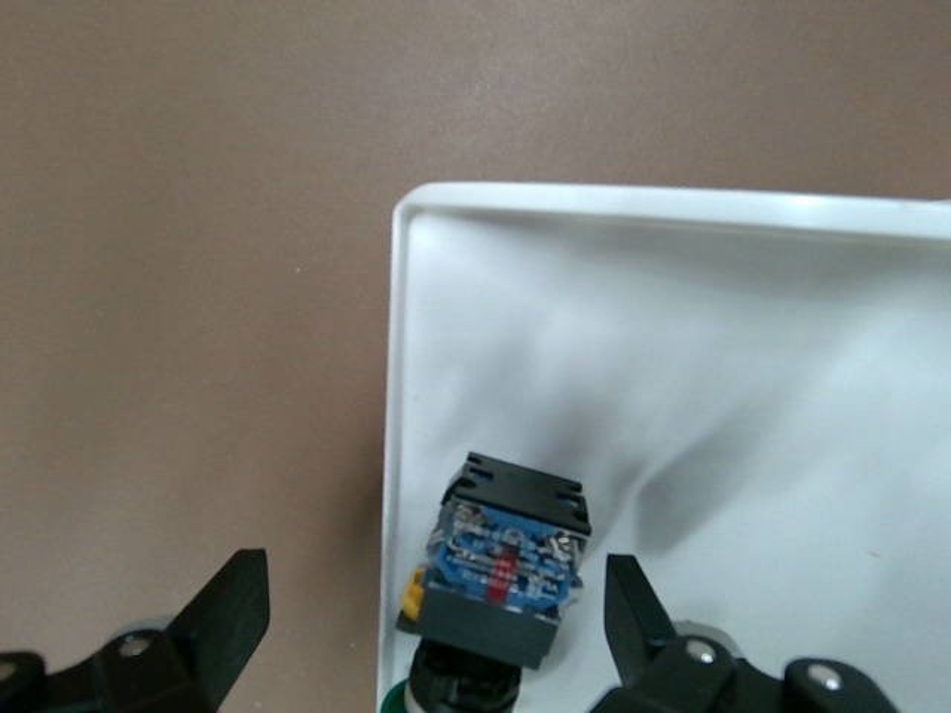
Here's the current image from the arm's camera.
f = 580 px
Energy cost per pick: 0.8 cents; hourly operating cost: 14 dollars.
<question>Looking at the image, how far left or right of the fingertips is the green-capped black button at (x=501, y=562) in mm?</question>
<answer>right: 16</answer>
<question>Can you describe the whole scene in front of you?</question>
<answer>A white tray with a raised rim sits on a plain brown surface. Near its left side is a black and blue electrical part with a bit of yellow and a green edge at the bottom of the view. The two black fingers of my gripper are open on either side of it.</answer>
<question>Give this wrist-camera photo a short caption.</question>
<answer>Gripper poised over a switch part</answer>
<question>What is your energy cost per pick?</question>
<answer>0.8 cents</answer>
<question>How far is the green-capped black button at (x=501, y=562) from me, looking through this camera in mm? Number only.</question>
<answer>145</answer>
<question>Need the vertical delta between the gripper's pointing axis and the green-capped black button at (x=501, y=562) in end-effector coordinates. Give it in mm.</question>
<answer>up: 10</answer>
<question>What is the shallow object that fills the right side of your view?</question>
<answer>A white tray</answer>
